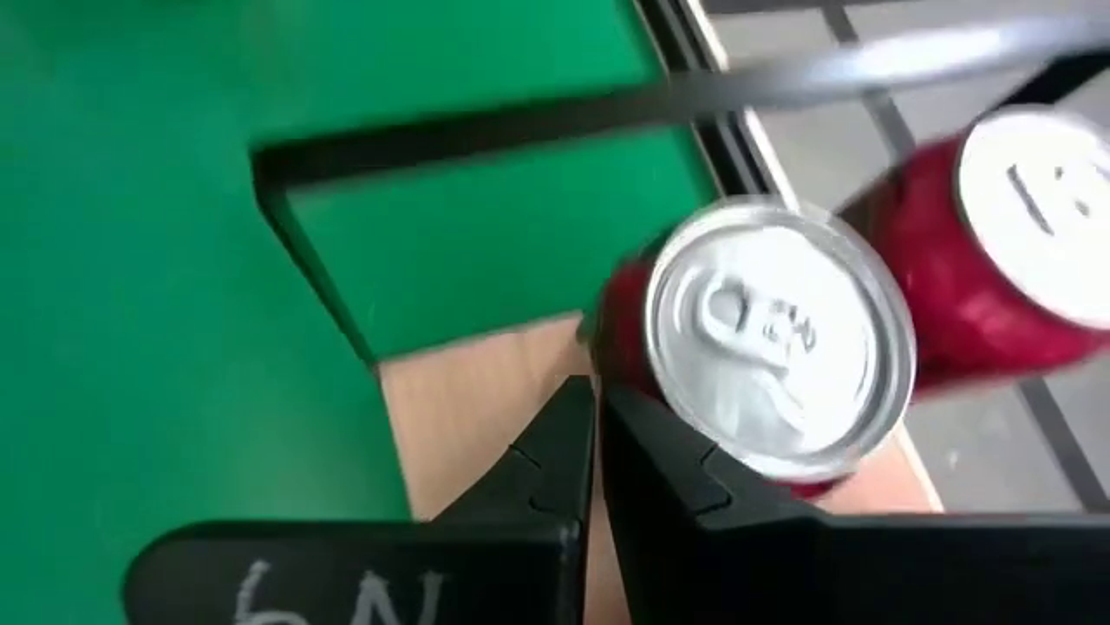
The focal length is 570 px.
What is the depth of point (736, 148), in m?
0.314
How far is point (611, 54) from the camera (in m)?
0.341
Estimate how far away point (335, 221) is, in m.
0.281
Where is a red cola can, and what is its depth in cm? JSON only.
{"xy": [980, 219], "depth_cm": 12.3}
